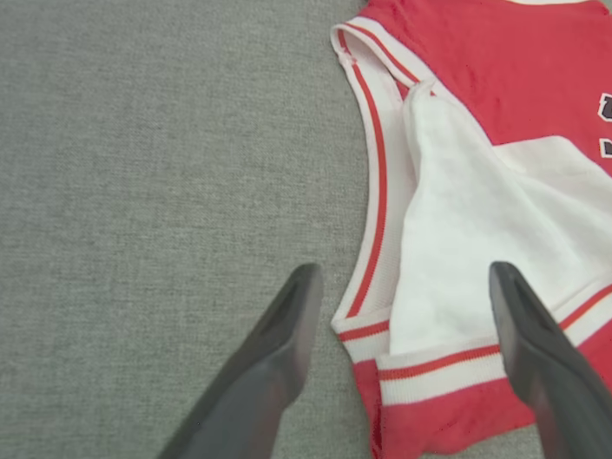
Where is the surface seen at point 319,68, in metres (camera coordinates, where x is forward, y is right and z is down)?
(0.214, 0.008, -0.079)

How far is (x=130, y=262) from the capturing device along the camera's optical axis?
0.165 m

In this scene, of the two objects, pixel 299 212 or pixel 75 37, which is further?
pixel 75 37

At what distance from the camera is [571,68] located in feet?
0.769

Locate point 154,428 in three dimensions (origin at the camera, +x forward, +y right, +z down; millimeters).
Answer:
(144, -48, 64)

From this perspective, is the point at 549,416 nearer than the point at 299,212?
Yes

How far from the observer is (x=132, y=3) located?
0.735 feet

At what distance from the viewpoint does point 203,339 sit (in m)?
0.156

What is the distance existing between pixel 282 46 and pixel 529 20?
158 mm

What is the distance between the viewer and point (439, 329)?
14.6 cm

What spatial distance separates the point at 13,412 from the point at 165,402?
0.146 ft

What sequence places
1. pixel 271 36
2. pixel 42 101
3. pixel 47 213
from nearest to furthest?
1. pixel 47 213
2. pixel 42 101
3. pixel 271 36

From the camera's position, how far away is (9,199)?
173mm

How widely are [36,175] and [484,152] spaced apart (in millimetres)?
175

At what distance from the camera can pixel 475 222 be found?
0.165m

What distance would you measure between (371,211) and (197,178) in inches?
2.82

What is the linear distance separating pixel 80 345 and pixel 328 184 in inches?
4.21

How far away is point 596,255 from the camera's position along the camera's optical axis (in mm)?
164

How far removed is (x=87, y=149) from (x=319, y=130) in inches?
3.66

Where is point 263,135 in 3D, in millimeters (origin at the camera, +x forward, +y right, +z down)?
(193, -17, -41)

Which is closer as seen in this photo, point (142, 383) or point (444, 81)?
point (142, 383)

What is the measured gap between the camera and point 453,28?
23.4 centimetres

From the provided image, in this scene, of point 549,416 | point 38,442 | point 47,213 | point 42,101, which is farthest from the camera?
point 42,101
